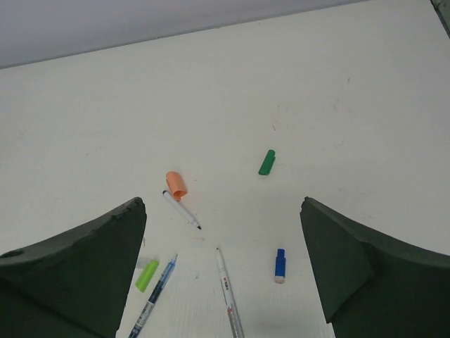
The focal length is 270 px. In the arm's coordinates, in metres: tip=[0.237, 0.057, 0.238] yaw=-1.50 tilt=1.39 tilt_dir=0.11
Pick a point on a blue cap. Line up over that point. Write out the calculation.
Blue cap: pixel (280, 265)
Going straight down, the gripper lands at: (266, 270)
Gap right in the picture ~ 0.018 m
Gap up in the picture ~ 0.003 m
Picture right, in the arm's axes = (cos(yaw), sin(yaw)) = (cos(-1.50), sin(-1.50)) = (0.071, -0.997)
Picture up, in the arm's axes = (-sin(yaw), cos(yaw)) = (0.997, 0.071)
Move = gap right * picture right + gap up * picture up = 0.018 * (0.071, -0.997) + 0.003 * (0.997, 0.071) = (0.004, -0.018) m
New position = tip + move = (0.237, 0.057) + (0.004, -0.018) = (0.241, 0.039) m
Distance to move = sqrt(0.004**2 + (-0.018)**2) = 0.018 m
Lined up before the move (within 0.02 m)? 0.018 < 0.02, so yes
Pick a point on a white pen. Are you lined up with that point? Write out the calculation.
White pen: pixel (228, 296)
Going straight down, the gripper lands at: (266, 270)
Gap right in the picture ~ -0.048 m
Gap up in the picture ~ -0.029 m
Picture right, in the arm's axes = (cos(yaw), sin(yaw)) = (cos(-1.50), sin(-1.50)) = (0.071, -0.997)
Picture up, in the arm's axes = (-sin(yaw), cos(yaw)) = (0.997, 0.071)
Move = gap right * picture right + gap up * picture up = -0.048 * (0.071, -0.997) + (-0.029) * (0.997, 0.071) = (-0.032, 0.046) m
New position = tip + move = (0.237, 0.057) + (-0.032, 0.046) = (0.205, 0.103) m
Distance to move = sqrt((-0.032)**2 + 0.046**2) = 0.056 m
Lined up (within 0.02 m)? 0.056 >= 0.02, so no
